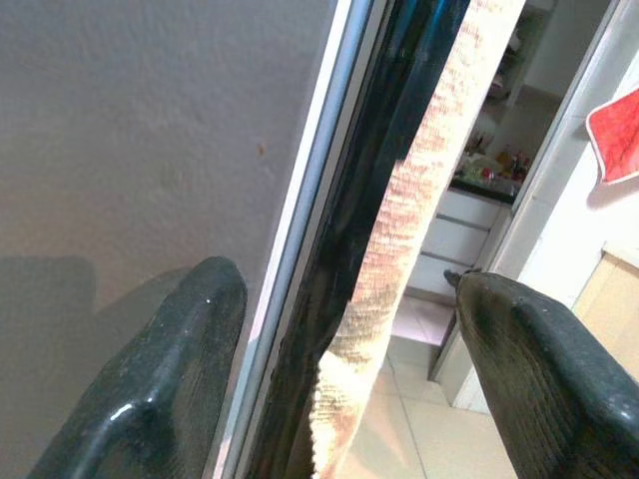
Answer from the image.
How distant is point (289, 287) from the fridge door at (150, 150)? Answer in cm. Somewhere around 5.2cm.
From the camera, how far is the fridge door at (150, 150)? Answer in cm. 9.5cm, roughly.
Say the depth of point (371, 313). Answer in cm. It's about 12.4cm away.
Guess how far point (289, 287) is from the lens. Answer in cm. Depth: 11.7cm.
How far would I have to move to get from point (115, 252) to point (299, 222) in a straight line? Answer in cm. Approximately 4.8cm.
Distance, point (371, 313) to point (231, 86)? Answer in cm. Looks like 7.5cm.
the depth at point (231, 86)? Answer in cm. 9.0cm or so.
